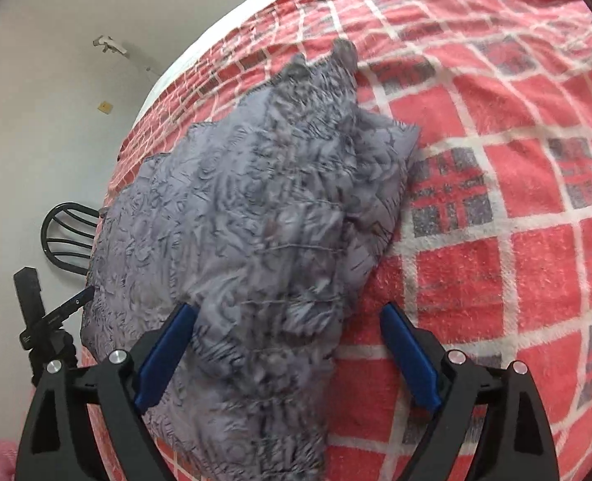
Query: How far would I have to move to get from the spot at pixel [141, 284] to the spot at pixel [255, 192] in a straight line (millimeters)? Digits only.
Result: 127
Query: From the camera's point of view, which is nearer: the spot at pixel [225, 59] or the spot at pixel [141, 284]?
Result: spot at pixel [141, 284]
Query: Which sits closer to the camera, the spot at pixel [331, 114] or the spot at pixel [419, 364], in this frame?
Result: spot at pixel [419, 364]
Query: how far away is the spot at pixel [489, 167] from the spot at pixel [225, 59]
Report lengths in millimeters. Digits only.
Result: 437
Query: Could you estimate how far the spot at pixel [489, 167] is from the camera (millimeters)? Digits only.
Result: 97
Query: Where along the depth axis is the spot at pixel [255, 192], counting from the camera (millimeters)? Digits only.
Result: 110
